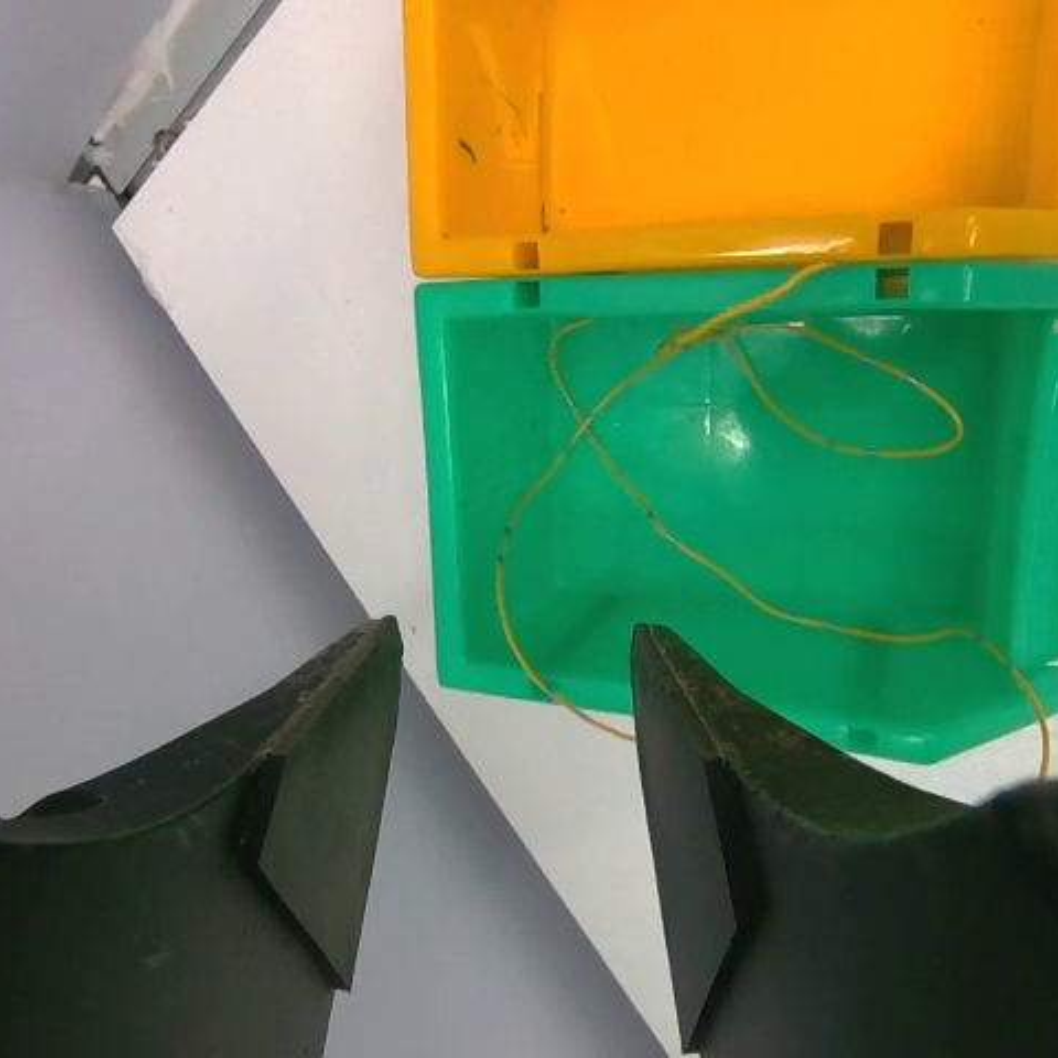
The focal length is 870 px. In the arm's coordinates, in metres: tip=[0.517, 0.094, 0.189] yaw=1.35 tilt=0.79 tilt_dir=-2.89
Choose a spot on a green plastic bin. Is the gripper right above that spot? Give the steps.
Green plastic bin: at (977, 534)
Spot straight below the gripper: (732, 497)
Offset right in the picture: about 0.077 m
Offset up in the picture: about -0.007 m
Picture right, in the arm's axes = (cos(yaw), sin(yaw)) = (cos(1.35), sin(1.35)) = (0.219, 0.976)
Picture up, in the arm's axes = (-sin(yaw), cos(yaw)) = (-0.976, 0.219)
Move = offset right * picture right + offset up * picture up = 0.077 * (0.219, 0.976) + (-0.007) * (-0.976, 0.219) = (0.024, 0.074) m
New position = tip + move = (0.517, 0.094) + (0.024, 0.074) = (0.541, 0.168) m
Length of the move = sqrt(0.024^2 + 0.074^2) = 0.078 m
Lined up (within 0.02 m)? 0.078 >= 0.02, so no
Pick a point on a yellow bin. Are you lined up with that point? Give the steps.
Yellow bin: at (591, 133)
Spot straight below the gripper: (732, 497)
Offset right in the picture: about -0.047 m
Offset up in the picture: about 0.120 m
Picture right, in the arm's axes = (cos(yaw), sin(yaw)) = (cos(1.35), sin(1.35)) = (0.219, 0.976)
Picture up, in the arm's axes = (-sin(yaw), cos(yaw)) = (-0.976, 0.219)
Move = offset right * picture right + offset up * picture up = -0.047 * (0.219, 0.976) + 0.120 * (-0.976, 0.219) = (-0.127, -0.020) m
New position = tip + move = (0.517, 0.094) + (-0.127, -0.020) = (0.390, 0.074) m
Length of the move = sqrt((-0.127)^2 + (-0.020)^2) = 0.129 m
Lined up (within 0.02 m)? 0.129 >= 0.02, so no
